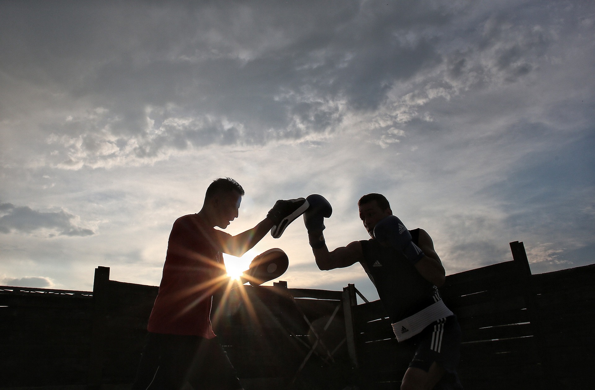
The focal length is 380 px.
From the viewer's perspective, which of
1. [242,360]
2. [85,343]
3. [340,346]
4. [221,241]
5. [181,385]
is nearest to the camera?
[181,385]

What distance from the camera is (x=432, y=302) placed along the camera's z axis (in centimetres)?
298

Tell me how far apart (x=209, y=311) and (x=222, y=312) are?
3349mm

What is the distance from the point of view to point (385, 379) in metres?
6.66

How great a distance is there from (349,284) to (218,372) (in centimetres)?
533

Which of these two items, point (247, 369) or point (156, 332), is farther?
point (247, 369)

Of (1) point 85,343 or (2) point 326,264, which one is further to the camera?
(1) point 85,343

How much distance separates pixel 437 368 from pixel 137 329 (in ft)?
14.0

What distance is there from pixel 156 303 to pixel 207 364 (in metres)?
0.61

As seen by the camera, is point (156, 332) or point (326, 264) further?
point (326, 264)

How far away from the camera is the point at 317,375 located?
683 cm

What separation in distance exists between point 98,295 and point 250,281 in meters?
2.83

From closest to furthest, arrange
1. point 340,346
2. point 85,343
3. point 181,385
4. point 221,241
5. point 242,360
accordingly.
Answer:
1. point 181,385
2. point 221,241
3. point 85,343
4. point 242,360
5. point 340,346

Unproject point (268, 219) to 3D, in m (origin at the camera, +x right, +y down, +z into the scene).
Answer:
(-0.27, 0.23, 3.53)

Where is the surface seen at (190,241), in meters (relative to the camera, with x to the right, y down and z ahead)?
(-0.87, 0.38, 3.05)

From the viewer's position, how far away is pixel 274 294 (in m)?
7.03

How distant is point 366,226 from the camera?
3727 millimetres

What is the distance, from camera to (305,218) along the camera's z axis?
3.91m

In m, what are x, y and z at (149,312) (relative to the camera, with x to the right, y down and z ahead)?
(-2.15, 1.72, 5.47)

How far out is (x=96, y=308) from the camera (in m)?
5.05

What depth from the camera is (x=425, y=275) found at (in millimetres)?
2959

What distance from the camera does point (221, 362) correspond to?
9.45 ft

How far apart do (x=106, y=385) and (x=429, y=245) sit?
4434 millimetres
